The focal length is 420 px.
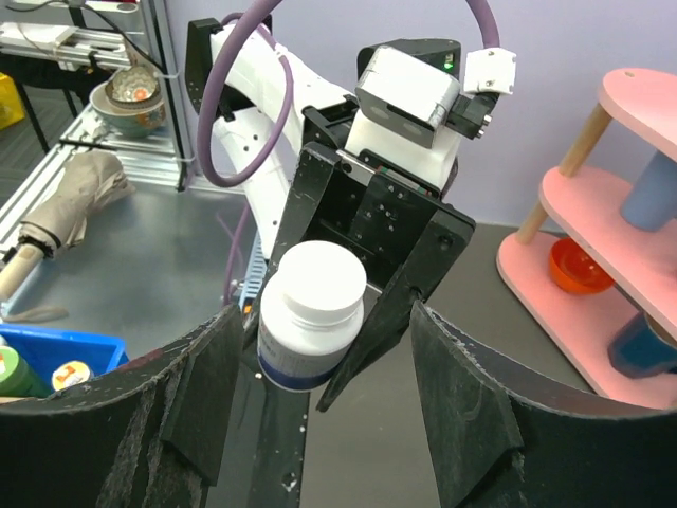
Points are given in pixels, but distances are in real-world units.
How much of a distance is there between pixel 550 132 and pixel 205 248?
0.661 meters

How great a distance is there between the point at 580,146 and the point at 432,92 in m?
0.572

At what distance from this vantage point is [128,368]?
0.088m

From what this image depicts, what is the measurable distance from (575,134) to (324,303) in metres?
0.766

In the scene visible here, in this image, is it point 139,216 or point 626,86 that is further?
point 139,216

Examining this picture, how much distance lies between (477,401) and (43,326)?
713 millimetres

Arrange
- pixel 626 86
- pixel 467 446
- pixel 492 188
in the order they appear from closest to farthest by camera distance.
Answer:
pixel 467 446, pixel 626 86, pixel 492 188

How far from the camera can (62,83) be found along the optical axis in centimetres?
117.1

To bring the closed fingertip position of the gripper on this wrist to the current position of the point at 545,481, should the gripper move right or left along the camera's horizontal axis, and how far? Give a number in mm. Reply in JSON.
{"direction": "right", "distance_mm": 34}

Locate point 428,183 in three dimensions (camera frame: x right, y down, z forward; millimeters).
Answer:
(49, -40, 223)

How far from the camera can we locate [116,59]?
1.092m

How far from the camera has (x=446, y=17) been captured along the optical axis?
2.024 ft

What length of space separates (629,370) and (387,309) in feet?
1.945

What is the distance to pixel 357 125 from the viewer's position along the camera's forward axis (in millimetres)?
226

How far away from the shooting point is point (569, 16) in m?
0.605

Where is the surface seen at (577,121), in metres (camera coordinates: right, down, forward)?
(0.424, -0.242, 0.730)

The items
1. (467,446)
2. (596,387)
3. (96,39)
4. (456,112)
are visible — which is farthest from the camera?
(96,39)

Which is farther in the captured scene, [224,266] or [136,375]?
[224,266]

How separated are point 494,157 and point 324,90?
523 millimetres

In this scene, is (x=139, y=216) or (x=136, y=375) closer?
(x=136, y=375)

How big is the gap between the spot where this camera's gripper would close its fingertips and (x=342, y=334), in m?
0.043

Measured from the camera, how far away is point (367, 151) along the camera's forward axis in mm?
229

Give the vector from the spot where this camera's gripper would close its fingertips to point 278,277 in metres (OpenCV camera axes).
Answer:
(-0.022, -0.011, 0.029)

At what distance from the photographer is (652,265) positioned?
56.2 cm

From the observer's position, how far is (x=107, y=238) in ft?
2.411

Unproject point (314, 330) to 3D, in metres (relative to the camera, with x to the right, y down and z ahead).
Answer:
(-0.010, 0.032, 0.181)

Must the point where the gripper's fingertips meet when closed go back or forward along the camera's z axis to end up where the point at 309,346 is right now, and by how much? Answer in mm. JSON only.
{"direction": "forward", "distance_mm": 37}
